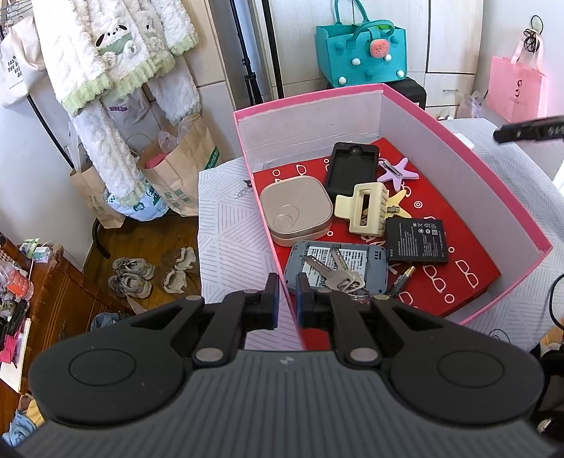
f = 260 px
* **camera depth of point (x=340, y=191) (cm):** 29
* **line length point (x=436, y=50) to point (x=340, y=191) (cm):** 109
* **depth at point (x=436, y=50) (cm):** 86
* **point (x=114, y=43) depth from viewpoint (cm):** 45
* **point (x=430, y=185) distance from point (x=114, y=43) (cm):** 74
* **point (x=430, y=185) depth value (cm):** 28
* **sensor-to-point (x=204, y=150) distance (cm):** 98
* **lens-to-point (x=445, y=243) distance (cm):** 23
